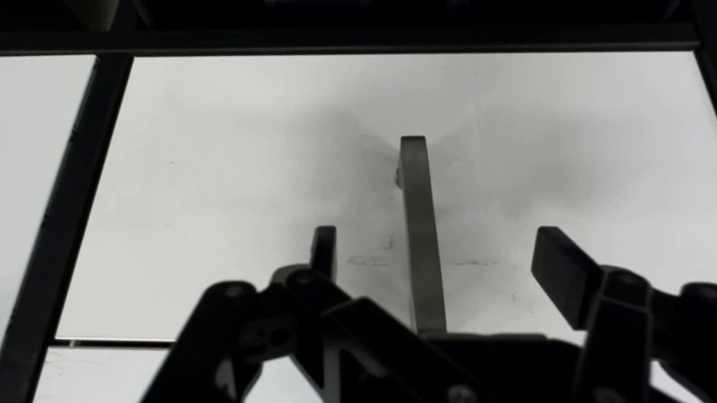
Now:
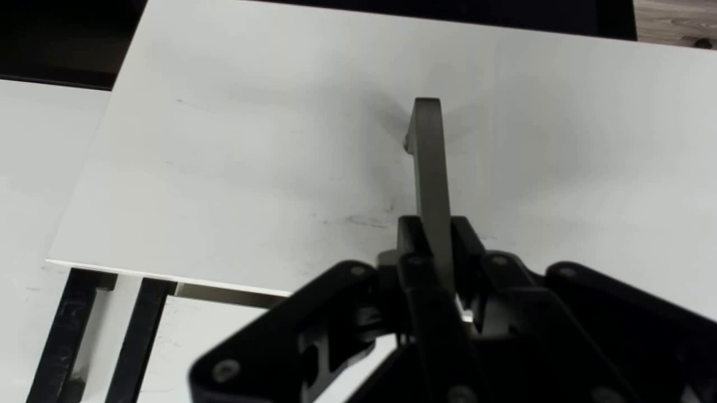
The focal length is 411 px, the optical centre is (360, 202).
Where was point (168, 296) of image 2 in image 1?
[50, 350]
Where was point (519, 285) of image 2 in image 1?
on the gripper
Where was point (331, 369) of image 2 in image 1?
on the gripper
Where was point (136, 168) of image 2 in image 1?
out of view
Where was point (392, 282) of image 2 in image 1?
on the gripper
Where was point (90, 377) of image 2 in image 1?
out of view
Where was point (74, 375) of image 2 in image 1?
out of view
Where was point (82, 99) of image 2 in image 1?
out of view
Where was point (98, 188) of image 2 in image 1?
out of view
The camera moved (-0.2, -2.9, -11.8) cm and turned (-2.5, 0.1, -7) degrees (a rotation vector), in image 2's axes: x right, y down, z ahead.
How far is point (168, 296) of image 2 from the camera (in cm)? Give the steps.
Match in image 1: (50, 350)
Lens distortion: small
Without the rotation = (50, 350) rotated by (2.5, -0.1, 7) degrees = (38, 292)
Parallax in x = 38 - 168 = -130 px
Pixels from centre = 38 - 360 = -322 px
Depth = (focal length × move right - pixels from centre × move ahead) / parallax = (411 × (-0.2) - (-322) × (-11.8)) / (-130) = (-82.2 - 3799.6) / (-130) = -3881.8 / (-130) = 29.9 cm
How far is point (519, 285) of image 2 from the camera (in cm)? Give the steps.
Match in image 1: it moves with the camera, so can't triangulate
Depth ≈ 11.3 cm
